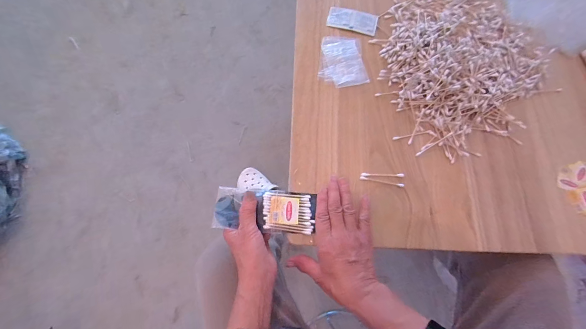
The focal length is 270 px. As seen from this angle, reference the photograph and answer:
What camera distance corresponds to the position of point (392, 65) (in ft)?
1.63

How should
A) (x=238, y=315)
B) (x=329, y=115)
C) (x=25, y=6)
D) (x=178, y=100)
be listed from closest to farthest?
(x=238, y=315) → (x=329, y=115) → (x=178, y=100) → (x=25, y=6)

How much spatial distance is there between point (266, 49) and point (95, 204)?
0.84 metres

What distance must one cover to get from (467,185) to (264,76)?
0.85m

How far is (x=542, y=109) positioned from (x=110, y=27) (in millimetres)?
1470

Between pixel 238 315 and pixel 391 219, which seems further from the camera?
pixel 391 219

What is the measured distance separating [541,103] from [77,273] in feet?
4.12

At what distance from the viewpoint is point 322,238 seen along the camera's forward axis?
0.38 meters

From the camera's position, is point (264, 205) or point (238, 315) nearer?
point (238, 315)

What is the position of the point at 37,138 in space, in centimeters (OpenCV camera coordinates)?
(-88.4, -9.1, 94.0)

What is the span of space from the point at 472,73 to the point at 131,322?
106.9cm

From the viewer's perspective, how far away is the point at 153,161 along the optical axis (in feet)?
3.10

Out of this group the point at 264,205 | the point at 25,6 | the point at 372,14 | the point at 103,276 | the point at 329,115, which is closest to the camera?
the point at 264,205

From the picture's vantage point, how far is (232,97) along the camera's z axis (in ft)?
3.45

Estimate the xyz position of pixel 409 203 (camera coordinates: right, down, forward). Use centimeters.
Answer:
(18.6, 6.1, 42.3)

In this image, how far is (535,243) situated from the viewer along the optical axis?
1.327 ft

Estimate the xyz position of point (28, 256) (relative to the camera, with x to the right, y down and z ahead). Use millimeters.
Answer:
(-846, 294, 875)

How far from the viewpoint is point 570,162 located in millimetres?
449

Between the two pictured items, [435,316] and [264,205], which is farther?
[435,316]

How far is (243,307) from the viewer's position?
0.33m

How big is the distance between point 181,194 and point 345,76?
694 millimetres

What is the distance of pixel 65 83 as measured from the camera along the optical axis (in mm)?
1037

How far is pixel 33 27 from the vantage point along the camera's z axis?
44.84 inches
